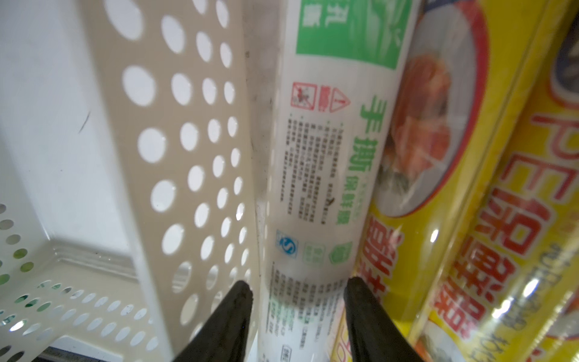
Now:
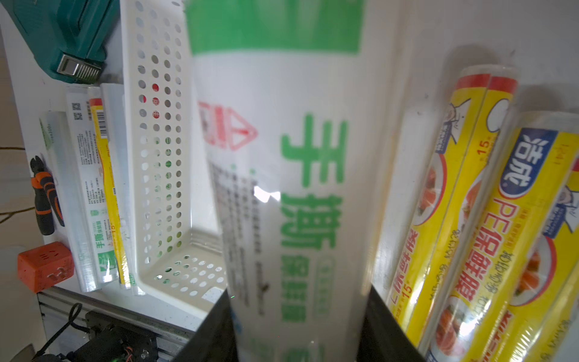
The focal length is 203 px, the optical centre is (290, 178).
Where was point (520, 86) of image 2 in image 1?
out of view
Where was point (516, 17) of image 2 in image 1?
out of view
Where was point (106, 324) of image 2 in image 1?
out of view
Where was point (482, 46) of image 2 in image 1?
out of view
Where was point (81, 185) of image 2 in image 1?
out of view
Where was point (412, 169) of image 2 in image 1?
hidden
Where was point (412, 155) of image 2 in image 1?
hidden
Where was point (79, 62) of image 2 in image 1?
out of view
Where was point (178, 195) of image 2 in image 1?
out of view
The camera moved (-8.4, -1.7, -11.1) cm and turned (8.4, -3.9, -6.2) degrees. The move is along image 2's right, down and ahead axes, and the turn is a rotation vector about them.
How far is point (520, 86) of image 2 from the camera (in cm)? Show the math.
Match in image 1: out of view, so can't triangulate
Estimated depth ≈ 18.1 cm
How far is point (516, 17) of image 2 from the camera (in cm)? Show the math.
Match in image 1: out of view, so can't triangulate
Estimated depth ≈ 17.5 cm
